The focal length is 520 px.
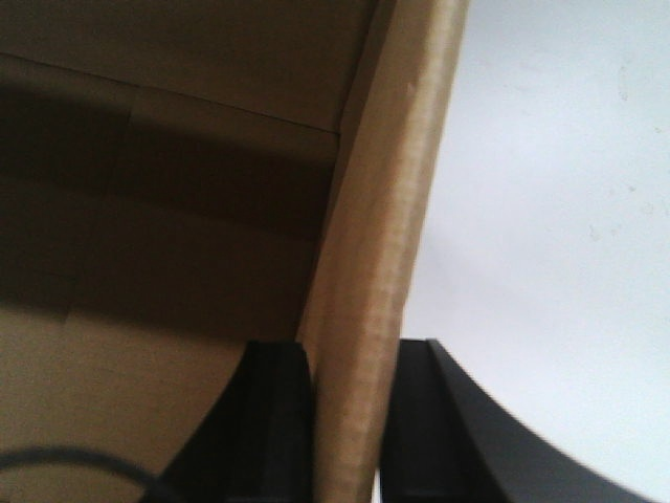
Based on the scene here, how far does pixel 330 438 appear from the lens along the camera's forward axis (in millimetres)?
81

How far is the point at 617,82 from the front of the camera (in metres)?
0.420

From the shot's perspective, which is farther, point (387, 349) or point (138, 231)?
point (138, 231)

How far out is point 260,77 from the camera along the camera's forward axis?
323 millimetres

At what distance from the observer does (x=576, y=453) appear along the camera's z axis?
0.361 meters

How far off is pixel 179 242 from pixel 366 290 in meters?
0.263

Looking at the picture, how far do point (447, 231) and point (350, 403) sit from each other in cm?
31.6

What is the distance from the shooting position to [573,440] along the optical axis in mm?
363

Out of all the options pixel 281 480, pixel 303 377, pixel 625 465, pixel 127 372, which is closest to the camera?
pixel 281 480

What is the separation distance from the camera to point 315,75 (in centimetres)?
31.5

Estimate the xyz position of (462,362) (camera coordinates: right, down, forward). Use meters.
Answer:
(0.085, 0.084, 0.339)

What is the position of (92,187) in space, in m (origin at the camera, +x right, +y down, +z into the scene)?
(-0.153, -0.030, 0.328)

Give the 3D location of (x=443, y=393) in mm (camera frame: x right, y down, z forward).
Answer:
(19, 27, 89)

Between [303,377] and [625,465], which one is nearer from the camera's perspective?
[303,377]

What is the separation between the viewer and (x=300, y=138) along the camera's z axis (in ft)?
1.122

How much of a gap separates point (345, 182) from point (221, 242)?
0.460 feet

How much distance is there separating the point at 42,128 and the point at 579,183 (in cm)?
38.3

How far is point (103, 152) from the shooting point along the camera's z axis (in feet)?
1.090

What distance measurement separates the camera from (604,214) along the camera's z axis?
1.302 feet

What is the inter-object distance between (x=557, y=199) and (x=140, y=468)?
1.098 feet

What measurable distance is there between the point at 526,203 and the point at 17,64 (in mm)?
364

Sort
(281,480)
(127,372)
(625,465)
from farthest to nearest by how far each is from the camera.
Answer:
(625,465), (127,372), (281,480)
